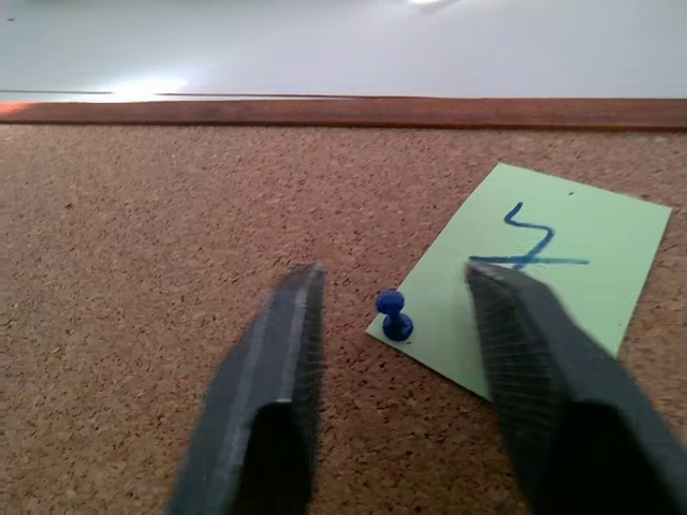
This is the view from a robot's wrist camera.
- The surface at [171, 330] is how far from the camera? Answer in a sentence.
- In camera coordinates, the surface at [171, 330] has a depth of 117 millimetres.
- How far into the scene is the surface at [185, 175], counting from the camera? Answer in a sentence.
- The depth of the surface at [185, 175] is 167 millimetres.
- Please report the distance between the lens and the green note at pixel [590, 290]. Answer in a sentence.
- Relative to the camera, the green note at pixel [590, 290] sits at a depth of 105 millimetres.
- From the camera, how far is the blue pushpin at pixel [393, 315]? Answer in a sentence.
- Along the camera's viewing axis, the blue pushpin at pixel [393, 315] is 102 millimetres out.
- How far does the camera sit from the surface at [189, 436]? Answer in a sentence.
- Looking through the camera, the surface at [189, 436] is about 96 millimetres away.
